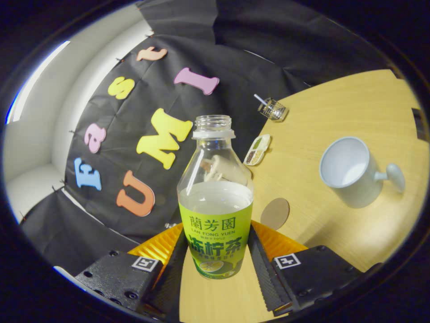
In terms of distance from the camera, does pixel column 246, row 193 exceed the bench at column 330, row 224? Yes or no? No
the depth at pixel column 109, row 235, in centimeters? Roughly 70.4 cm from the viewpoint.
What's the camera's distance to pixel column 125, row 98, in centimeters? The camera is 78.3 cm from pixel column 125, row 98.
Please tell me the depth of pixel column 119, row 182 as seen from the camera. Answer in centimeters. It's roughly 84.0 cm from the lens.
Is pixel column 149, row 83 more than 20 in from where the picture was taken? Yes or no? Yes
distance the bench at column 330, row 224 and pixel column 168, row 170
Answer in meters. Just about 0.824 m.
